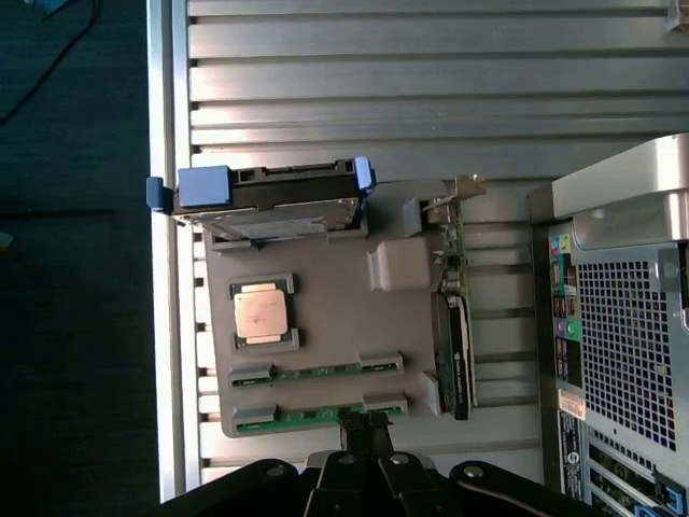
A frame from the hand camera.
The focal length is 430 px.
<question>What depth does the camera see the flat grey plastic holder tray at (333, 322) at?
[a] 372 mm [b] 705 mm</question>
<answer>a</answer>
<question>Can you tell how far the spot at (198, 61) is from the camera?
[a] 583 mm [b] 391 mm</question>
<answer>b</answer>
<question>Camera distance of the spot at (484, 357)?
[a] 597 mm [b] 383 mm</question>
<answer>b</answer>
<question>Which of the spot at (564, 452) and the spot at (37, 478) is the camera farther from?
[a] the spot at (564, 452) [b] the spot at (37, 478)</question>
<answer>b</answer>
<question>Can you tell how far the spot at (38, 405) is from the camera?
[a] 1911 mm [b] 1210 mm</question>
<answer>b</answer>
